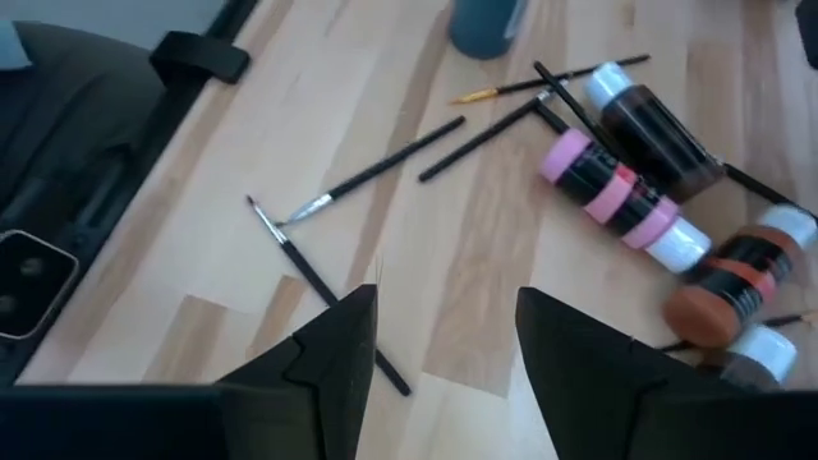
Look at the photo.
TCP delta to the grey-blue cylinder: right by 4 centimetres, up by 9 centimetres, forward by 21 centimetres
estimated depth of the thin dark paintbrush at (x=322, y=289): 22 centimetres
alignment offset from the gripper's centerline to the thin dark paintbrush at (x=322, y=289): left by 6 centimetres, down by 5 centimetres
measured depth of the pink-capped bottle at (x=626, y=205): 23 centimetres
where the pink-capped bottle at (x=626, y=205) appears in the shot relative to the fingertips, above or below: above
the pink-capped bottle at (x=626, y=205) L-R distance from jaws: right by 11 centimetres
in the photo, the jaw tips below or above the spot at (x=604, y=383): above
